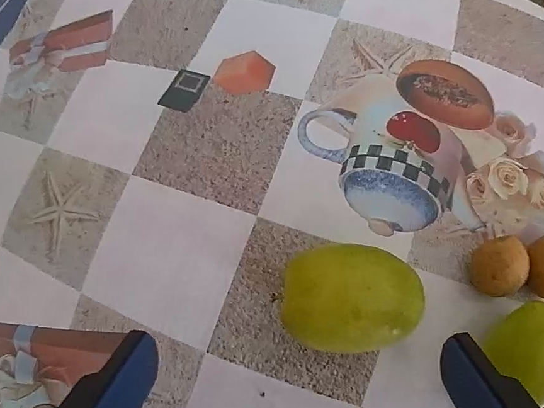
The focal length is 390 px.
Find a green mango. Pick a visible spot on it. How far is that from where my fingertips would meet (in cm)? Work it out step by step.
Where the fingertips would meet: at (294, 326), depth ~ 13.1 cm
Green mango: at (346, 298), depth ~ 12.0 cm
Ahead = object depth - fingertip depth = 12.0 - 13.1 = -1.1 cm
Right of the fingertips ~ 1.6 cm
Down from the fingertips ~ -1.2 cm
Straight-line distance = sqrt(ahead**2 + right**2 + down**2) = sqrt((-1.1)**2 + 1.6**2 + (-1.2)**2) = 2.3 cm
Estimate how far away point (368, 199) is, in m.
0.164
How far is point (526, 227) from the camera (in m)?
0.157
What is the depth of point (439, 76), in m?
0.181
